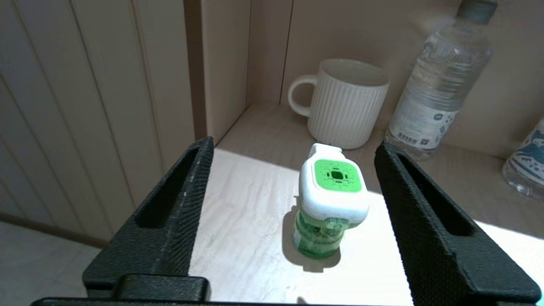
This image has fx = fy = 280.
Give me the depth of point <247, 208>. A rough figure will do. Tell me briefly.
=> About 0.27m.
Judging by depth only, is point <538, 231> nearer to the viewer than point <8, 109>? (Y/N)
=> Y
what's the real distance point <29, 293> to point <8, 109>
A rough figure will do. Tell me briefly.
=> About 0.66m apart.
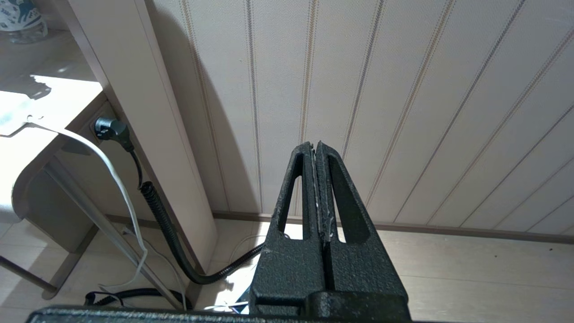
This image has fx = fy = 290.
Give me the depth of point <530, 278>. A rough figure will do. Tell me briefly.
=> About 1.03m.
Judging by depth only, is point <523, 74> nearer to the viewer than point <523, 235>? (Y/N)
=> Y
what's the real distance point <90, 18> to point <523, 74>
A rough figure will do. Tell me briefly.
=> About 0.76m apart.
